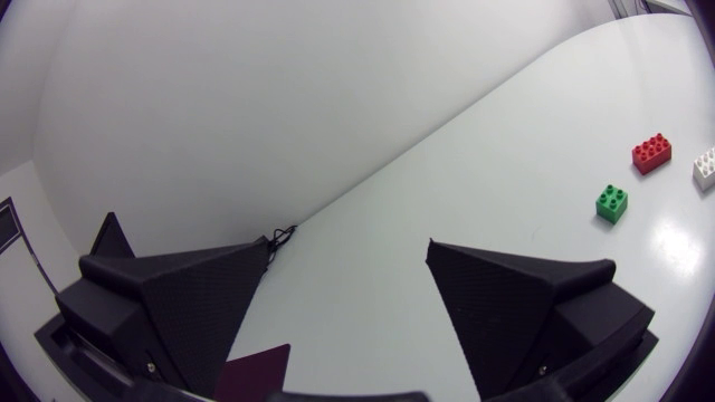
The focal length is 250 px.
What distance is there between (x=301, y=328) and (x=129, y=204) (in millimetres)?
1072

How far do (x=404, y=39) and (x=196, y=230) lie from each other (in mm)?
1048

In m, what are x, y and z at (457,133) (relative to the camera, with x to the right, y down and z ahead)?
(0.295, -0.126, 0.615)

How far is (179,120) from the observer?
747 mm

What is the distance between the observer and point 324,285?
1.476ft

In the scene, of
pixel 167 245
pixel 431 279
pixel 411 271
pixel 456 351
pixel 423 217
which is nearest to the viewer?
pixel 456 351

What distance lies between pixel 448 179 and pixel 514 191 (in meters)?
0.17

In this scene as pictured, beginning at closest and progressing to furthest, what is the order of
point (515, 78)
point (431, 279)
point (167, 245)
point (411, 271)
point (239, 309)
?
1. point (239, 309)
2. point (431, 279)
3. point (411, 271)
4. point (515, 78)
5. point (167, 245)

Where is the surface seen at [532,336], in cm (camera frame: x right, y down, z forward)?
(4.5, 3.7, 4.0)

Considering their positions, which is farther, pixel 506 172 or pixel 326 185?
pixel 326 185

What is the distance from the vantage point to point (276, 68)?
0.70 meters

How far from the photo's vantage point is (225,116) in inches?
29.52

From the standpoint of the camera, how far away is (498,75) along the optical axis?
0.68 metres

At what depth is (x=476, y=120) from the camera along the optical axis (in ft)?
1.96

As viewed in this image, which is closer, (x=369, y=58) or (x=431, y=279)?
(x=431, y=279)

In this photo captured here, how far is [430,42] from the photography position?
2.166 feet

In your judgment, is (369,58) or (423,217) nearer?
(423,217)

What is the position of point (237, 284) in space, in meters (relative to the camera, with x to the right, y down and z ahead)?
(-0.036, 0.034, 0.075)

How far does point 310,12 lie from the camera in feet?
2.08

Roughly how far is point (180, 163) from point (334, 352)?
2.786ft

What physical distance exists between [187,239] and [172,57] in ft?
2.44

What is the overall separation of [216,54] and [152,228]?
0.82m

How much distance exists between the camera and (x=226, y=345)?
0.207ft
